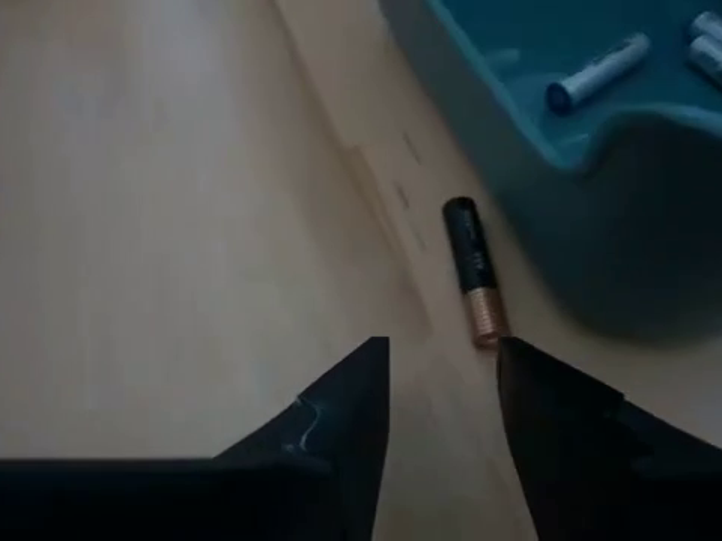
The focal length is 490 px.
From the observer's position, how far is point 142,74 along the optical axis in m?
0.198

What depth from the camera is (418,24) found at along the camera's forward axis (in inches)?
5.36

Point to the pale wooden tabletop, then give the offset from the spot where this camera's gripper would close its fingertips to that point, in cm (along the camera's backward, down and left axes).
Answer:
(119, 211), offset (-5.3, -3.8, 9.5)

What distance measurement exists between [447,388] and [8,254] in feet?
0.454

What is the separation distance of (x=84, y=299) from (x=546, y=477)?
130mm

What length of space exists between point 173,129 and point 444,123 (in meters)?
0.096

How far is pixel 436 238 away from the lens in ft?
0.470

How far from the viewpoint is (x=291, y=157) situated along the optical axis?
0.547ft

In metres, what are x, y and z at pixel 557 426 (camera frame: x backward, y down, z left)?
(-0.073, 0.024, -0.030)

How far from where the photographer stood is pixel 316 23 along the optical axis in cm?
20.6

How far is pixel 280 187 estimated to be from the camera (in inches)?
6.30

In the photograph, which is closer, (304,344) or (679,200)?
(679,200)

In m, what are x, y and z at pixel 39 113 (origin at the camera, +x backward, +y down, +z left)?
(-0.191, -0.059, 0.120)

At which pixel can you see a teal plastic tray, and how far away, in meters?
(630, 226), 0.075 meters

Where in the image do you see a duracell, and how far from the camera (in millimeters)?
[473,271], 131 millimeters

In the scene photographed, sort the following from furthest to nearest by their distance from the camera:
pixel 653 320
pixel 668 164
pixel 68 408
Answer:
pixel 68 408
pixel 653 320
pixel 668 164

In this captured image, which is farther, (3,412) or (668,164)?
(3,412)

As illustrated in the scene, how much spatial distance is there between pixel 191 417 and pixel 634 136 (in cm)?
11.2

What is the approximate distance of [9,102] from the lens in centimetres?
19.6

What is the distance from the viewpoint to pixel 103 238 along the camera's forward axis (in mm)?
156
